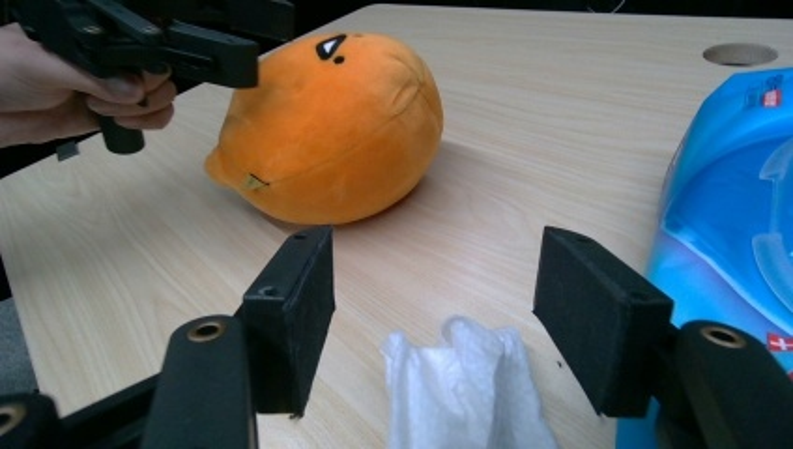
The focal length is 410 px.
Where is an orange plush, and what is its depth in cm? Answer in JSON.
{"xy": [326, 150], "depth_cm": 21.3}
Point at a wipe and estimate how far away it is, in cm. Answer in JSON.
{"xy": [464, 395], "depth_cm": 14.6}
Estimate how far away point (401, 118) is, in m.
0.215
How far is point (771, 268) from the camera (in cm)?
12.5
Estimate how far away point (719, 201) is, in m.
0.147
